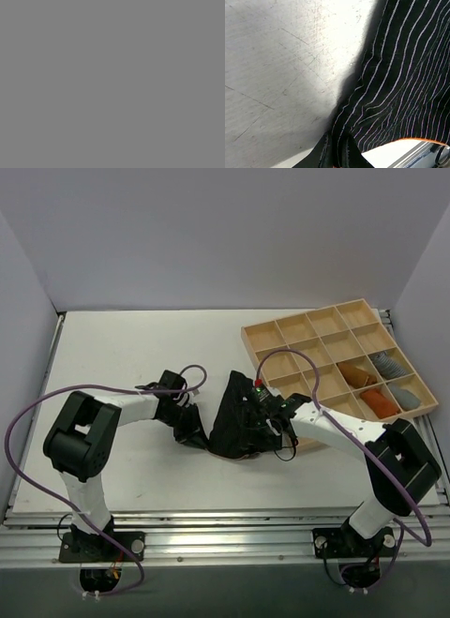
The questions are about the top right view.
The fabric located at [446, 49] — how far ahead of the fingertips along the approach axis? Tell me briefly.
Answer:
Estimated 4 centimetres.
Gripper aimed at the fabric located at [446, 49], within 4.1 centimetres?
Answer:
no
